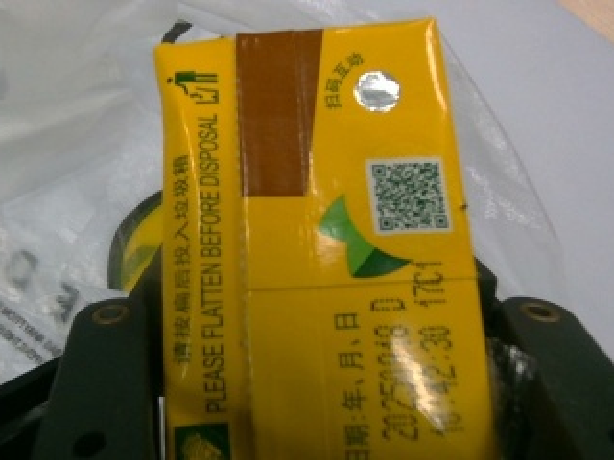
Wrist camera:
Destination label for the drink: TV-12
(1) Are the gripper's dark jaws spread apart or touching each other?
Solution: Spread apart
(2) Measure how far the point at column 294, row 250 and the carton @ column 323, row 238 are from each other.
Solution: 0.5 centimeters.
(3) How much farther than the point at column 294, row 250 is the point at column 530, row 190 from the camera?
Solution: 12.6 centimeters.
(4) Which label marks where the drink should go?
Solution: TV-12
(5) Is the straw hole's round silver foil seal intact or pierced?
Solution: Intact
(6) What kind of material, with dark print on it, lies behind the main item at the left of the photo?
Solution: Clear plastic wrapping
